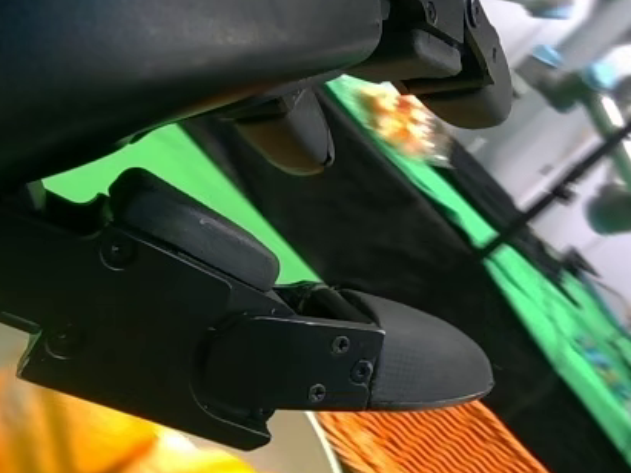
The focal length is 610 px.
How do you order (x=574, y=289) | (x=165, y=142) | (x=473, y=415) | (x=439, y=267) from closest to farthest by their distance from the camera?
(x=473, y=415), (x=165, y=142), (x=439, y=267), (x=574, y=289)

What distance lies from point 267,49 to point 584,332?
110.8cm

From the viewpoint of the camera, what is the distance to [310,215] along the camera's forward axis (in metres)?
0.979

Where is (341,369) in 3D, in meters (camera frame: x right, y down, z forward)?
(0.004, 0.019, 0.086)

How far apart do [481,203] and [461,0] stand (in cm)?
113.4

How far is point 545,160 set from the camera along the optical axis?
1.805 meters

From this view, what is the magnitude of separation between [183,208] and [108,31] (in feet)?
0.112

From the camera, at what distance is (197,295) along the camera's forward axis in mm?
80

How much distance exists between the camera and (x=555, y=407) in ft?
3.047

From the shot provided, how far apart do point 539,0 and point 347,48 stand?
65.90 inches

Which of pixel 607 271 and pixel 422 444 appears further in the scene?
pixel 607 271

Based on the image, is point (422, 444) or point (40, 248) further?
point (422, 444)

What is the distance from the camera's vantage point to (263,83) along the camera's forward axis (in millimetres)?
64

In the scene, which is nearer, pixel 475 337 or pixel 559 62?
pixel 475 337

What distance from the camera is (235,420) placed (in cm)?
8.7

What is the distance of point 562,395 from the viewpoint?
92.2 centimetres

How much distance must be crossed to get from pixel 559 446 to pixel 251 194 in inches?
25.40

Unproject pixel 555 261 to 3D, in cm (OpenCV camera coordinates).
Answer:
(55.4, 5.9, 134.1)

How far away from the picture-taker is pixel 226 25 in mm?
58

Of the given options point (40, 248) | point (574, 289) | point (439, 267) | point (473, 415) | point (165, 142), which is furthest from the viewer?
point (574, 289)

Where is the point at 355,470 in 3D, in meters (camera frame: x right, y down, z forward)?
(0.023, 0.131, 0.341)

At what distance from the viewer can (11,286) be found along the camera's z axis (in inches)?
2.86
